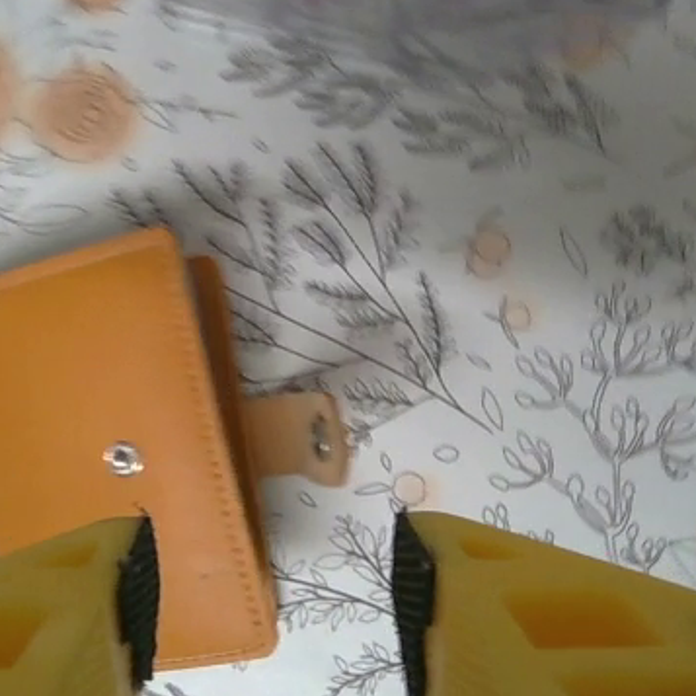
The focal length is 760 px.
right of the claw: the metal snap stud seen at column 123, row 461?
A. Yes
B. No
B
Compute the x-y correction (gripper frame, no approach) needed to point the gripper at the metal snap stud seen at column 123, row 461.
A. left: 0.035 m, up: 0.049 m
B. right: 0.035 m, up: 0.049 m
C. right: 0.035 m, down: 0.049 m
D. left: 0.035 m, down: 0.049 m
D
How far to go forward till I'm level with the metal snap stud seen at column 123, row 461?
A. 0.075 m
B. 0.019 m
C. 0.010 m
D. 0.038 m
A
